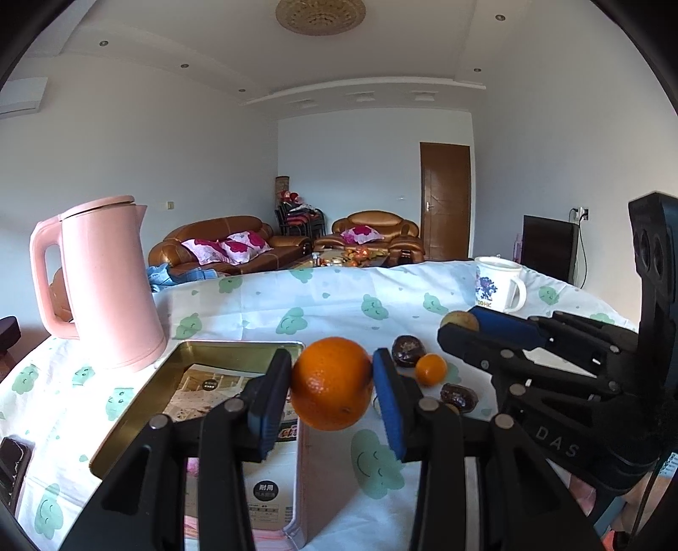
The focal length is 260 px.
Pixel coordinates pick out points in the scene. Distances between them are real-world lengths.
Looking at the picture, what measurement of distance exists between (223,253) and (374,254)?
1.512m

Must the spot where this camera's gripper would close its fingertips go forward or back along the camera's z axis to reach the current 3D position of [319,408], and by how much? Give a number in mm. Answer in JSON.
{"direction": "back", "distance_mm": 26}

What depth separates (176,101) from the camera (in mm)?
2055

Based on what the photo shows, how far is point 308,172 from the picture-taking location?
4327 millimetres

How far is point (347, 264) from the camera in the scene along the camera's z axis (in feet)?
6.766

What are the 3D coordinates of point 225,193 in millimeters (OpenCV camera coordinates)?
(-1492, -1352, 3241)

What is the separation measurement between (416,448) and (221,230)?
3.244 meters

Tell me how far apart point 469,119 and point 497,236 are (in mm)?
2246

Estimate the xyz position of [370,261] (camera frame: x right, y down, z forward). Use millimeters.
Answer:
(349, -254, 2278)

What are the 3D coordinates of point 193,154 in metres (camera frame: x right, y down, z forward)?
(-1.713, -1.679, 2.573)

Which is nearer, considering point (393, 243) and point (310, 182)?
point (393, 243)

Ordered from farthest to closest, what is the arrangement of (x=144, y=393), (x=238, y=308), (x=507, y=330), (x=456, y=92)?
(x=456, y=92) > (x=238, y=308) > (x=144, y=393) > (x=507, y=330)

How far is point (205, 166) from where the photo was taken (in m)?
2.814

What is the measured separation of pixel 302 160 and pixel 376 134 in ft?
4.593

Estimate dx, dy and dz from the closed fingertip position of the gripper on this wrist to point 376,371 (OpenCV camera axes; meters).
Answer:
(0.020, 0.001, -0.022)

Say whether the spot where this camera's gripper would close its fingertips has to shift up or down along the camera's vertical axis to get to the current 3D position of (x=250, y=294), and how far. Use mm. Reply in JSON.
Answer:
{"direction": "up", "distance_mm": 27}

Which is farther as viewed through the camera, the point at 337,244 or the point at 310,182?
the point at 310,182

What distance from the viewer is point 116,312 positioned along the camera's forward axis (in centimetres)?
24.2

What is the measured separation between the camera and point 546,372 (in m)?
0.077

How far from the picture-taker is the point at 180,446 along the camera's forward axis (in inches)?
2.38

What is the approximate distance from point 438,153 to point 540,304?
4.223 metres

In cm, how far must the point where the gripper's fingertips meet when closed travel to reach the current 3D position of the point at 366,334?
25.0

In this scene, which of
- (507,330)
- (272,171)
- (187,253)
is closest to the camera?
(507,330)

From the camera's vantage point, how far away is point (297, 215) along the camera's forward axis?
4.098 meters

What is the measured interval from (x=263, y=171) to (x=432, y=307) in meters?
4.353

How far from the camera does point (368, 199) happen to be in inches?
165.06

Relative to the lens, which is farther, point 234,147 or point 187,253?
point 234,147
